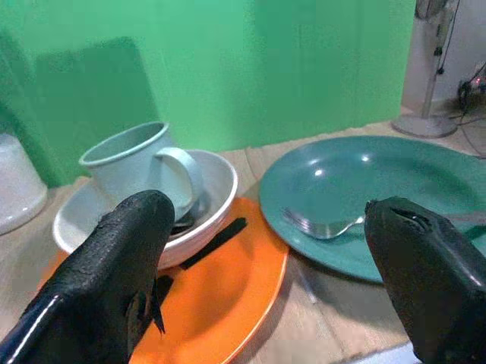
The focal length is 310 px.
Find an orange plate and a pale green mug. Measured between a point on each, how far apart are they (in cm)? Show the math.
Orange plate: pixel (218, 301), depth ≈ 24.6 cm
Pale green mug: pixel (139, 159), depth ≈ 23.7 cm
Offset across the image ≈ 12.6 cm
Depth offset = 24.6 - 23.7 = 0.9 cm
Distance = sqrt(offset across the image^2 + depth offset^2) = sqrt(12.6^2 + 0.9^2) = 12.6 cm
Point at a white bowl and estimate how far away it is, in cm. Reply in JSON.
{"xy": [78, 216], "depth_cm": 27.4}
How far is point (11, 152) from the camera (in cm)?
36.7
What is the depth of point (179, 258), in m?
0.246
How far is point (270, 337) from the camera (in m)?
0.222
